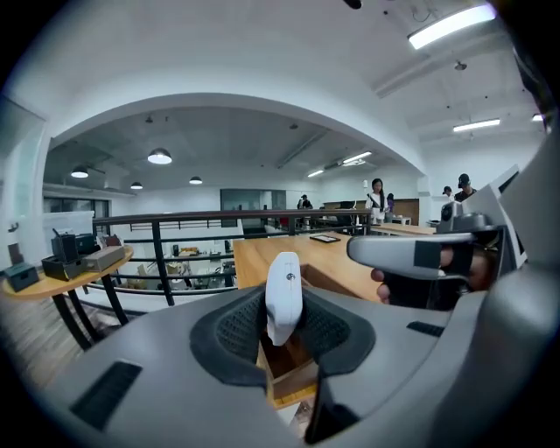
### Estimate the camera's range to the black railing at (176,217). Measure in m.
1.11 metres

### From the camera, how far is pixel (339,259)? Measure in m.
0.70 metres

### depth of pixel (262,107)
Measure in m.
1.40 metres

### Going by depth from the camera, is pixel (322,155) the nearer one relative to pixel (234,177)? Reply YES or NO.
YES

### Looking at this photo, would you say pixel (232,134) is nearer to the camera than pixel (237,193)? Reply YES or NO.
YES

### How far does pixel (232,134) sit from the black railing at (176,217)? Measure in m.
4.45 metres

